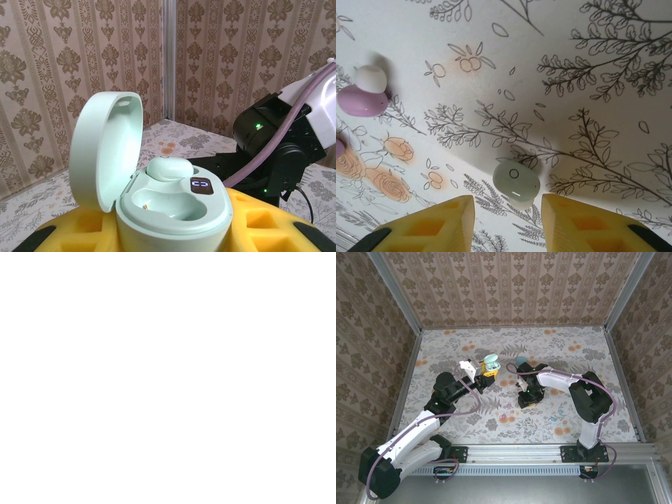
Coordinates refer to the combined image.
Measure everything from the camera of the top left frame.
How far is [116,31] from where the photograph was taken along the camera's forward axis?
0.658m

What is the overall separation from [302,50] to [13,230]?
85.4 cm

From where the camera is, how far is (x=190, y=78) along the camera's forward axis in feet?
2.825

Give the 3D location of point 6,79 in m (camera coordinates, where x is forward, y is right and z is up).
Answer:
(0.461, -0.372, 0.105)

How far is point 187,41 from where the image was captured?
811 millimetres

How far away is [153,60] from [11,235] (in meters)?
0.688

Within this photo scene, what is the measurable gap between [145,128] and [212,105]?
293 millimetres

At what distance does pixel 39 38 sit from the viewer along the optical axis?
493 millimetres

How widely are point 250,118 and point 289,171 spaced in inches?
2.70

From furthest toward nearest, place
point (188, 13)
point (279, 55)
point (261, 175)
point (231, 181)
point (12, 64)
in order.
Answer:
point (188, 13) → point (279, 55) → point (12, 64) → point (261, 175) → point (231, 181)

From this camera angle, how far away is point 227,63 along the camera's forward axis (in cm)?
74.7

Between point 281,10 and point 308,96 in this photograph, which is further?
point 281,10

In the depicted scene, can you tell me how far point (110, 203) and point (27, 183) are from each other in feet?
2.059

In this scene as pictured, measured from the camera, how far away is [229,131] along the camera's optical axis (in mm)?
834

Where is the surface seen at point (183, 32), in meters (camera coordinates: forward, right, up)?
(0.809, 0.054, 0.372)

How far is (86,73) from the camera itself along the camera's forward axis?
61.3 cm

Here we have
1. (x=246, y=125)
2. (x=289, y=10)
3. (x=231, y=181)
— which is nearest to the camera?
(x=231, y=181)

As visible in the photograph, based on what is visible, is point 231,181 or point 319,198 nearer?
point 231,181

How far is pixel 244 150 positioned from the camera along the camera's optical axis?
0.750 feet

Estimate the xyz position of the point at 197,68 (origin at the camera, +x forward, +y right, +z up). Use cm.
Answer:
(82.7, 11.1, 23.6)

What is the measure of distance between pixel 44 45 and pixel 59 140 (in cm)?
26.0

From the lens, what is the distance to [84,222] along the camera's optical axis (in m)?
0.066
